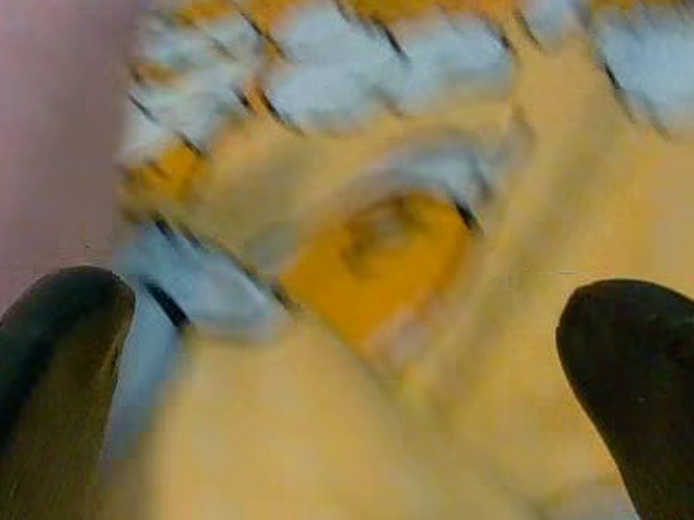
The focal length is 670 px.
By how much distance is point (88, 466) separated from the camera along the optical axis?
0.287ft

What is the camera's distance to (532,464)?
0.238m

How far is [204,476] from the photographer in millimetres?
201

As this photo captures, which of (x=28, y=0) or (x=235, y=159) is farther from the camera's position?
(x=235, y=159)

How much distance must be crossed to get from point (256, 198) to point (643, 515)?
34.3cm

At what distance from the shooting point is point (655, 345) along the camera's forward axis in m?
0.085

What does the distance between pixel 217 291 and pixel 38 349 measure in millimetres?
207

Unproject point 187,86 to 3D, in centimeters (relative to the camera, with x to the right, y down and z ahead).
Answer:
(-14.4, -15.6, 59.0)

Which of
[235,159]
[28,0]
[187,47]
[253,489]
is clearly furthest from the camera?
[187,47]

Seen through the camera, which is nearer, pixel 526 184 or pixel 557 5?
pixel 526 184

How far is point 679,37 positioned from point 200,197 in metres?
0.311

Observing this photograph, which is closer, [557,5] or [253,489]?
[253,489]

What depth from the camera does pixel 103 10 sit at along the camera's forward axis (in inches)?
11.71

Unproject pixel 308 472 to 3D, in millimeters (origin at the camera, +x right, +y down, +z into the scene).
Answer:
(-12, 61, 195)

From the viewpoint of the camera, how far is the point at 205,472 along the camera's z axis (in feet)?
0.661

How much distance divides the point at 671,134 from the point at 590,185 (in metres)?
0.056

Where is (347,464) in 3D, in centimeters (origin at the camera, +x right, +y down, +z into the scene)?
(0.0, 6.0, 19.7)

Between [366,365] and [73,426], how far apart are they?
0.633 feet

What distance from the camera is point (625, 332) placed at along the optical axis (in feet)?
0.299

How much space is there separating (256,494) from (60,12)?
8.41 inches

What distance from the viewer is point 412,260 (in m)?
0.319

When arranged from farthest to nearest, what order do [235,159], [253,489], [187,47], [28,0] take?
[187,47] > [235,159] > [28,0] > [253,489]

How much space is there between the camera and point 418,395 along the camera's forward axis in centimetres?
26.2
